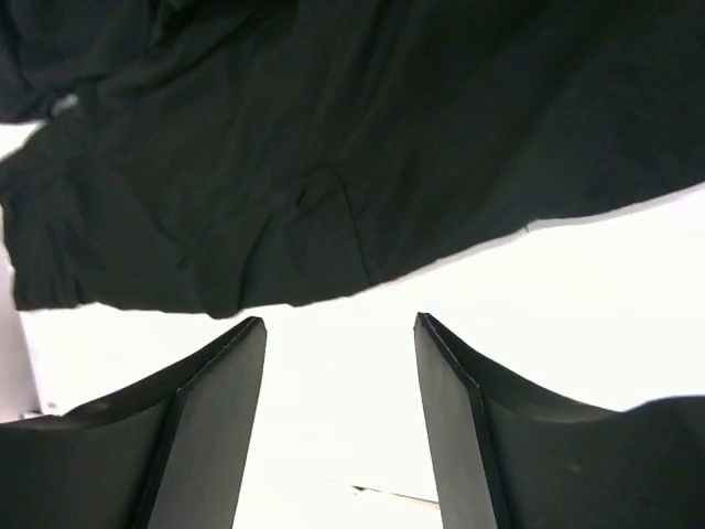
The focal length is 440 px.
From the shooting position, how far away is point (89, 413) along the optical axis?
0.070 meters

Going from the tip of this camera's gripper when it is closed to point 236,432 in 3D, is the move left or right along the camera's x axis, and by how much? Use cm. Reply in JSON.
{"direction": "left", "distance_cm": 2.6}

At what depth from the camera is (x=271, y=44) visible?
27.5 cm

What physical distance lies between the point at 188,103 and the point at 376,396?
0.256 metres

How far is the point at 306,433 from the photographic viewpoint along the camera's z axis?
362 mm

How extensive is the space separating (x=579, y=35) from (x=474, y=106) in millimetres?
59

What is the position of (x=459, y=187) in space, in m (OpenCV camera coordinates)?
(0.061, -0.046, 0.251)

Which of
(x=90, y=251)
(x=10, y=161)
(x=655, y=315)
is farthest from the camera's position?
(x=10, y=161)

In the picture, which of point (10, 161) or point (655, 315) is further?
point (10, 161)

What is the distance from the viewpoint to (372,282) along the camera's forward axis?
291 mm

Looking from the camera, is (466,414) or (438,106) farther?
(438,106)

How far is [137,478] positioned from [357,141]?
9.00 inches

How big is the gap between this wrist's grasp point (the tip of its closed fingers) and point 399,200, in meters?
0.136

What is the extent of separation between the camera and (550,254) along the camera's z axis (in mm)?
241

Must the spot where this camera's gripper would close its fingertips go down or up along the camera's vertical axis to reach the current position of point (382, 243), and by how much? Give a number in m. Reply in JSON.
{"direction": "up", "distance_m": 0.035}

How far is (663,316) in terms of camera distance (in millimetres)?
217

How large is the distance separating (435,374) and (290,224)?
0.684 ft

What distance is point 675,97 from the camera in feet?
0.649

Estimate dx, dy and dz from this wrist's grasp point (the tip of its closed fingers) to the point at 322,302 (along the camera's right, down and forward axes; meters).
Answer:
(-0.019, 0.007, 0.183)

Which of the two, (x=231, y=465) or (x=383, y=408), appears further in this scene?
(x=383, y=408)

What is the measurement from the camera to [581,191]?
0.733 ft

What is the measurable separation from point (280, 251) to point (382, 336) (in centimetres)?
9.5

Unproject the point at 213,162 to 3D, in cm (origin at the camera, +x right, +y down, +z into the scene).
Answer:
(-10.4, -7.7, 31.8)

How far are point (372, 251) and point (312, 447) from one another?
18.5cm

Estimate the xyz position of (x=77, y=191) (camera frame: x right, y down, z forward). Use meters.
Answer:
(-0.285, -0.079, 0.443)

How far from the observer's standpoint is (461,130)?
0.244 metres

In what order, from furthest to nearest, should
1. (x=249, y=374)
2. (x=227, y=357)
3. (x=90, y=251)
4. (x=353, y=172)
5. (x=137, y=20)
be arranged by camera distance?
(x=90, y=251) → (x=137, y=20) → (x=353, y=172) → (x=249, y=374) → (x=227, y=357)
